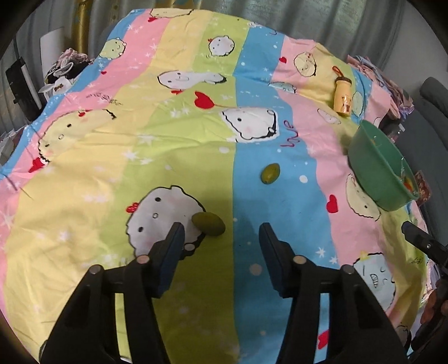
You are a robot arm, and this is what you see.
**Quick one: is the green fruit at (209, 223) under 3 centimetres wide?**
Yes

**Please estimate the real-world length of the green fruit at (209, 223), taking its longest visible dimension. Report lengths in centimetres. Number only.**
3.0

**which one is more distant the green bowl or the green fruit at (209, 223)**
green bowl

